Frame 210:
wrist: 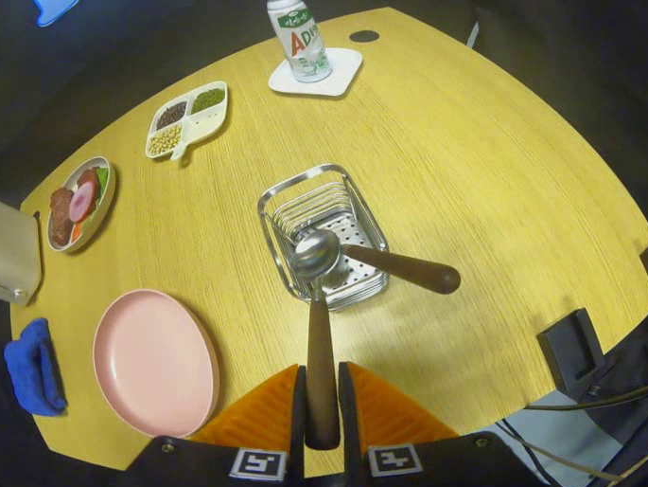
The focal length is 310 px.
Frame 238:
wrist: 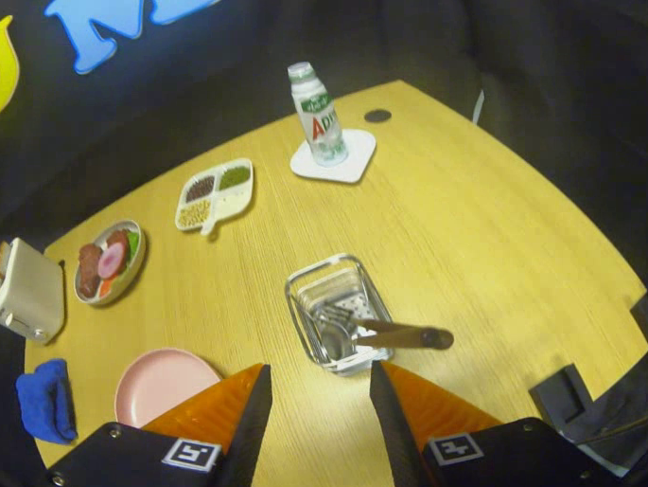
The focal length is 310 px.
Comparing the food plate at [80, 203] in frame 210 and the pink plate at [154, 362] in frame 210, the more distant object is the food plate.
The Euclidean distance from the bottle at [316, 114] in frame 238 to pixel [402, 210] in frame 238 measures 215 mm.
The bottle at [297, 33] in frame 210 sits 339 mm from the camera.
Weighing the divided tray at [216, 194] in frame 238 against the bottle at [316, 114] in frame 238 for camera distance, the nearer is the bottle.
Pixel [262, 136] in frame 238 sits 693 mm from the camera.
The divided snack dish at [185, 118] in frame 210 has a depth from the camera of 461 mm.
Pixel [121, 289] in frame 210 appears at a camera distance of 363 mm.
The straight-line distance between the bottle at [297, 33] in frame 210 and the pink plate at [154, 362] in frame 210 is 525 mm.
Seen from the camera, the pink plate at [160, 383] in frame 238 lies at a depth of 332 mm.
